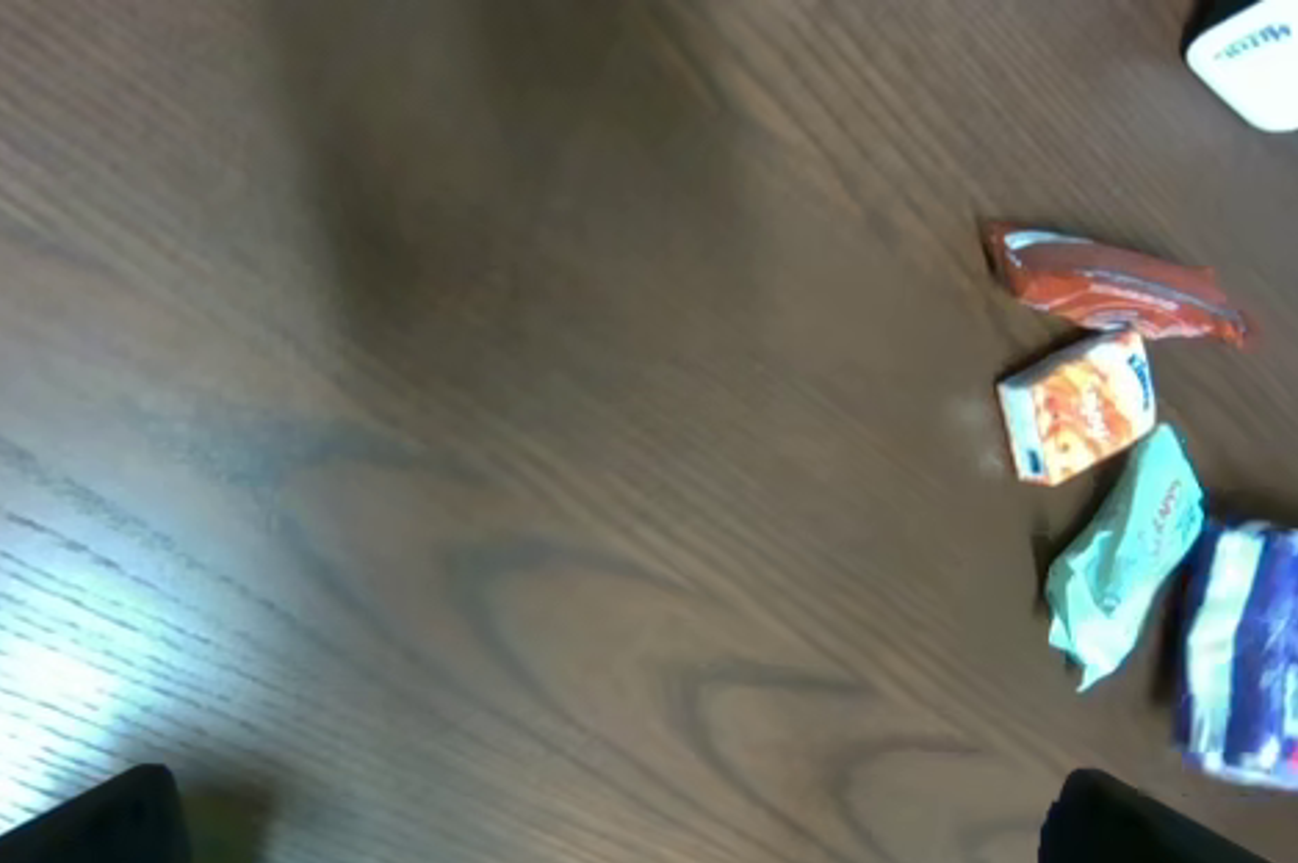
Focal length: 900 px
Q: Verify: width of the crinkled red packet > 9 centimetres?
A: No
